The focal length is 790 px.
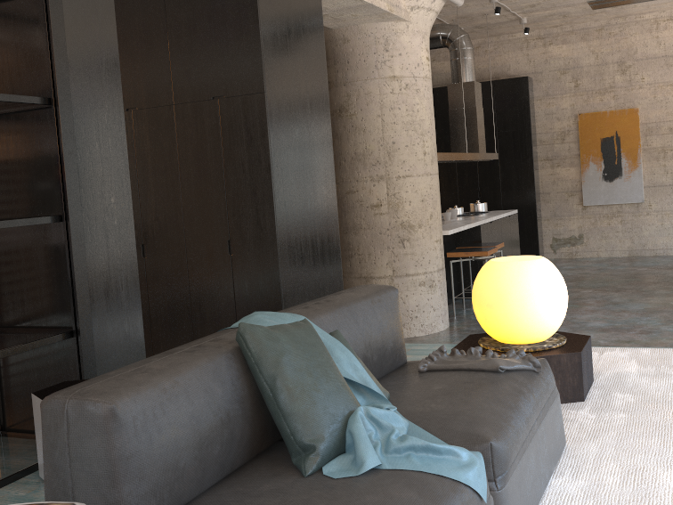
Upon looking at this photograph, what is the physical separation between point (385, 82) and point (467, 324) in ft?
8.49

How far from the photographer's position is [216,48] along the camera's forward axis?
5.25 meters

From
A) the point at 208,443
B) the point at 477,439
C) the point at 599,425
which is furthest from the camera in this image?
the point at 599,425

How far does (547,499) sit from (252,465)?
3.53 feet

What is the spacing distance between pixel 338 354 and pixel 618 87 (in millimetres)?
11420

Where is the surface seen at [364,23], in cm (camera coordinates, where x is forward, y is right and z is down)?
(737, 26, -216)

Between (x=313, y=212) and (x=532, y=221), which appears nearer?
(x=313, y=212)

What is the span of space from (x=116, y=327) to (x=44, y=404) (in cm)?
201

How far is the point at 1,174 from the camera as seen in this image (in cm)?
369

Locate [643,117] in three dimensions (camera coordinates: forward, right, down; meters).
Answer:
(12.37, 4.84, -2.13)

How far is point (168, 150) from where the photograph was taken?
5.50 metres

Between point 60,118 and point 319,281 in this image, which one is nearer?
point 60,118

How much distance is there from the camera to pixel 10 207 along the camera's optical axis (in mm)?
3687

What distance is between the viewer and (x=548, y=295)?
3.69 metres

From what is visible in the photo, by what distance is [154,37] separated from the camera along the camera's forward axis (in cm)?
545

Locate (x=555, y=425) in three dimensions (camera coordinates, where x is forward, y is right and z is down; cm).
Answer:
(293, 81, 63)

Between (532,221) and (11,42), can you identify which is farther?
(532,221)

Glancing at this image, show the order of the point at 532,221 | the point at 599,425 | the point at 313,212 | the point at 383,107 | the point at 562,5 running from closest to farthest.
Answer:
the point at 599,425 < the point at 313,212 < the point at 383,107 < the point at 562,5 < the point at 532,221

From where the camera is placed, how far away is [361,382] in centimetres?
236

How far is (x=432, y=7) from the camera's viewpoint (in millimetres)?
7566

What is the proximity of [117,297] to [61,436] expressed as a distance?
6.78 ft

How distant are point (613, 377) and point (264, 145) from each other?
8.46ft

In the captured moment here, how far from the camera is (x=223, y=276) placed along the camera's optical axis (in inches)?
214
